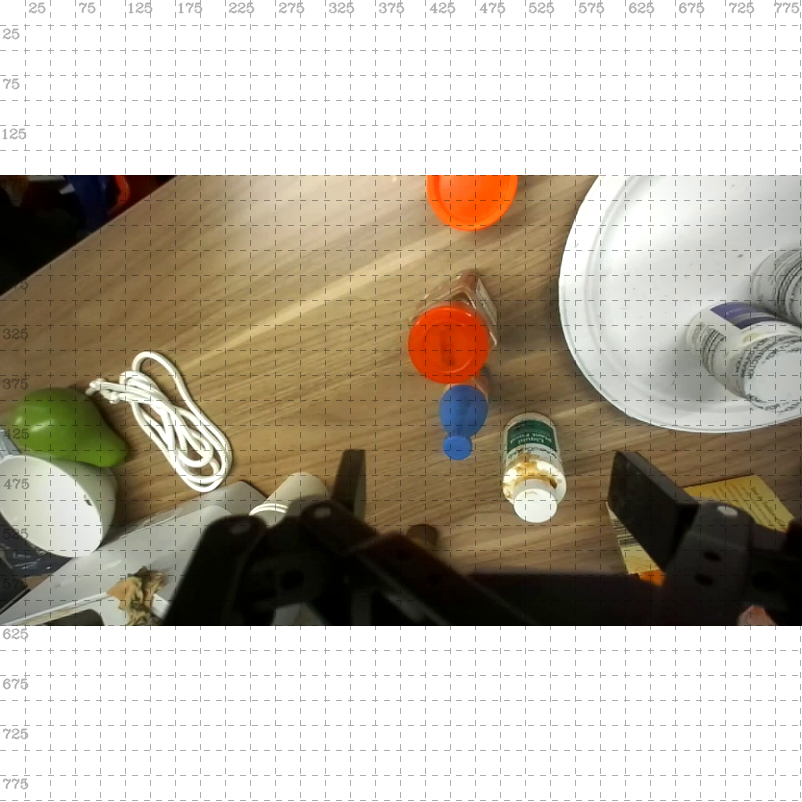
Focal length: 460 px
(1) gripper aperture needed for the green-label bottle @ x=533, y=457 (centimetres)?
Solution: 3.9 cm
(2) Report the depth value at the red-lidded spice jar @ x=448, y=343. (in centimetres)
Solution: 24.7 cm
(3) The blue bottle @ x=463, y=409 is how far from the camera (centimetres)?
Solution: 29.4 cm
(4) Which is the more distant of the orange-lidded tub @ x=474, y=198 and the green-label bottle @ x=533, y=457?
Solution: the green-label bottle
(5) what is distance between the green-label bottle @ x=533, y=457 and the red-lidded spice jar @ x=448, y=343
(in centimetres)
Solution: 11.1 cm
